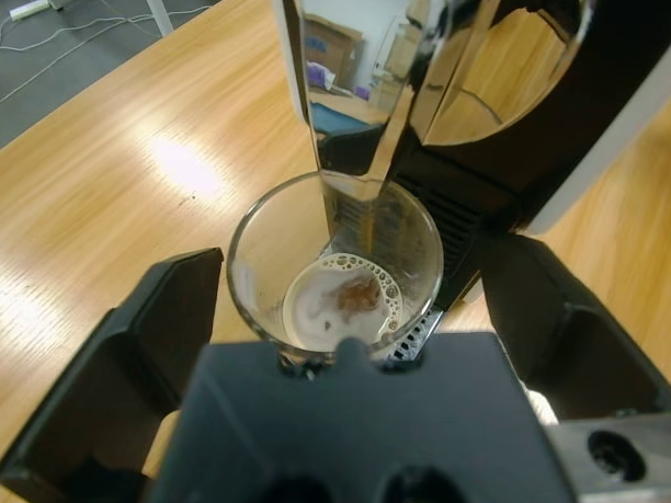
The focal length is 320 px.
Query: How far is the surface at [575, 361] from me, looking through this camera? No need to be exact.
Result: 7 centimeters
Query: How far is the surface at [505, 433] from me, looking through this camera? No need to be exact.
Result: 4 centimeters
Query: How far is the surface at [579, 95] from me, looking through this camera? No need to be exact.
Result: 7 centimeters
Query: How far is the surface at [45, 206] from me, looking through this camera? No need to be exact.
Result: 26 centimeters
